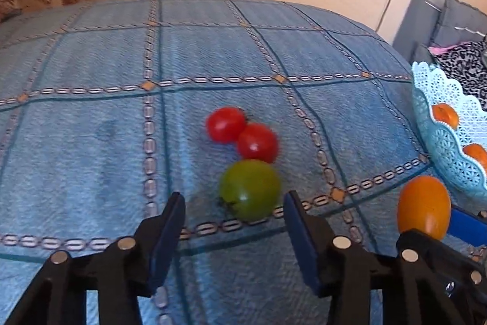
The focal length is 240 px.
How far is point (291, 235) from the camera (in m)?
0.098
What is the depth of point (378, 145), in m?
0.194
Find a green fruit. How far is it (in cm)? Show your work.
Position in the image: (250, 184)
Edge pixels: (232, 164), (269, 212)
Apparent size = sqrt((269 - 232)^2 + (212 - 164)^2) = 61 px
True size: about 3.3 cm
Distance = focal length * true size / apparent size = 240 * 3.3 / 61 = 13.0 cm
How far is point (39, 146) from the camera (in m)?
0.133
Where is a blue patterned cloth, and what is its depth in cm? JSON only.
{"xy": [64, 128], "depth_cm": 14.9}
